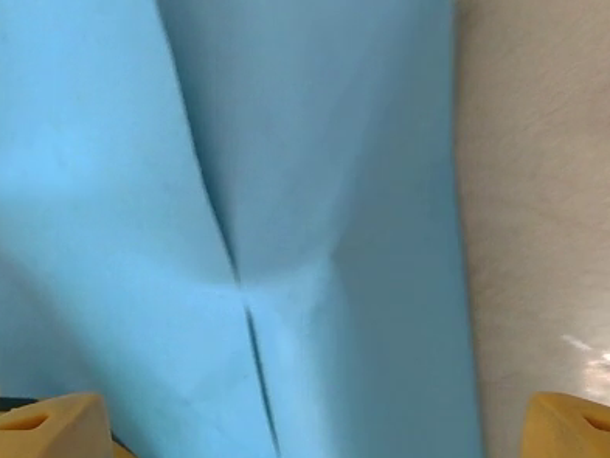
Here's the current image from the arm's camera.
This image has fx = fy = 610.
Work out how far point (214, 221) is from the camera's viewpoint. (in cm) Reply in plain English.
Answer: Point (214, 221) sits 10.7 centimeters from the camera.
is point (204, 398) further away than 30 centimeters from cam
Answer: nope
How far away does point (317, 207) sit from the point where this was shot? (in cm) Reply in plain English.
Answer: From where the picture was taken, point (317, 207) is about 10.9 centimeters away.
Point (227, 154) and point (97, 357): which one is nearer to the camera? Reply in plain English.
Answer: Between point (227, 154) and point (97, 357), the lens is nearest to point (227, 154).
